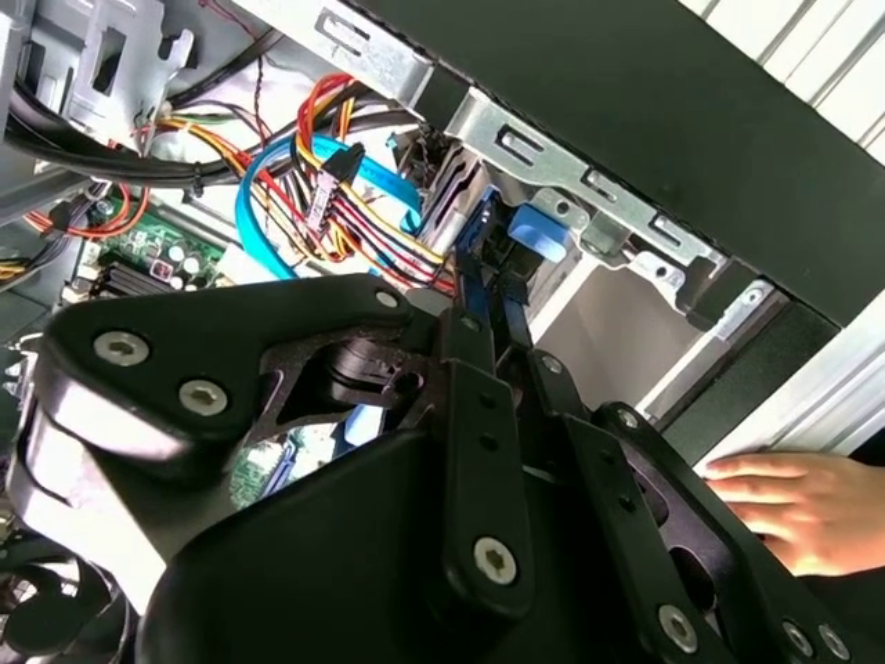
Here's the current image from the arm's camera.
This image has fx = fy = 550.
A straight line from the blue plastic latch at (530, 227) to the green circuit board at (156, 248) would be 24.0 cm long.
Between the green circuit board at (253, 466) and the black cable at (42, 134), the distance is 25.4 cm.
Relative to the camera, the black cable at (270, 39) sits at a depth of 26.2 cm.
